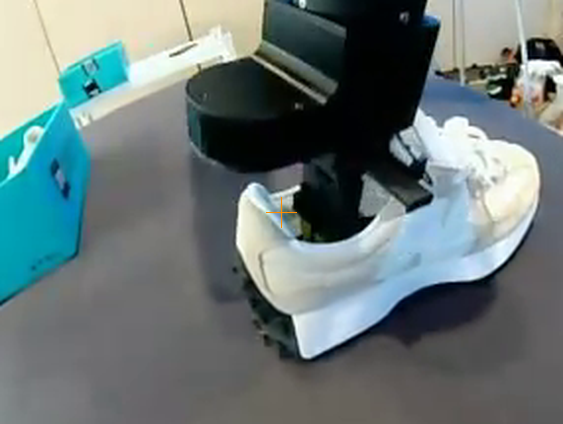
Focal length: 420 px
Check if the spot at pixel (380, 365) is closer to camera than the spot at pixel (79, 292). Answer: Yes
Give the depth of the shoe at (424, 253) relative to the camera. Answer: Around 0.281 metres.
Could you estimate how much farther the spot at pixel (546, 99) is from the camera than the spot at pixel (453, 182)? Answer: 1.948 metres, approximately.
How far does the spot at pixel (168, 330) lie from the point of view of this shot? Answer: Depth: 0.355 metres.
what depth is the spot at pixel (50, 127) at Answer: It's roughly 0.580 metres from the lens.
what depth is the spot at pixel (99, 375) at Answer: About 0.333 metres.
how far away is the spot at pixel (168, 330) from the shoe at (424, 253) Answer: About 0.229 metres apart.
